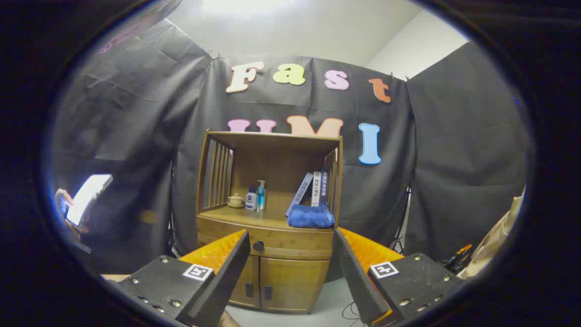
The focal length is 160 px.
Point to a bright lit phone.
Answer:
[88,197]

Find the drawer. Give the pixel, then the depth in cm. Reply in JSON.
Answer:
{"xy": [267, 241], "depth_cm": 52.2}

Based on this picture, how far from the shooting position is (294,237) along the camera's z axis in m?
0.525

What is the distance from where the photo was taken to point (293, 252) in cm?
51.5

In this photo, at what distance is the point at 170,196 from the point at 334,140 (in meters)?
0.994

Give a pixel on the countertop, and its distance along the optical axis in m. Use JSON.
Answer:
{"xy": [254, 216], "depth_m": 0.690}

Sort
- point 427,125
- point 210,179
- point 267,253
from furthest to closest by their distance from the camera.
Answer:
point 427,125
point 210,179
point 267,253

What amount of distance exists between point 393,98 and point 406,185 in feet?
2.617

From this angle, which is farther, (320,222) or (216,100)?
(216,100)

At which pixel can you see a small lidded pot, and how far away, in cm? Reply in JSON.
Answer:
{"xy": [236, 200], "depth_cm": 81.8}

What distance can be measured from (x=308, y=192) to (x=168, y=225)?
36.24 inches

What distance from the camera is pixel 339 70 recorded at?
1072 mm

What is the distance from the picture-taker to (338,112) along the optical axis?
1008mm

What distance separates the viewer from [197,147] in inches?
36.25

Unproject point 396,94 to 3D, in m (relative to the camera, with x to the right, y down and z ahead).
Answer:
(0.876, -0.669, 1.028)

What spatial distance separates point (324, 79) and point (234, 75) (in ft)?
2.247

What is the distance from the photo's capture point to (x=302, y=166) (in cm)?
95.1

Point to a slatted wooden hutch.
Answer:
[269, 153]

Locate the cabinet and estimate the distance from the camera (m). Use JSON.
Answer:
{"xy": [269, 262], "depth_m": 0.510}

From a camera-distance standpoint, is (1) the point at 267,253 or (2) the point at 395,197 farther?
(2) the point at 395,197

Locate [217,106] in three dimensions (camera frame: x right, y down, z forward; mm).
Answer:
(-511, -464, 1000)

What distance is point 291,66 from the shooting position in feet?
3.512

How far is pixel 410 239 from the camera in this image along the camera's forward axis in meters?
0.839
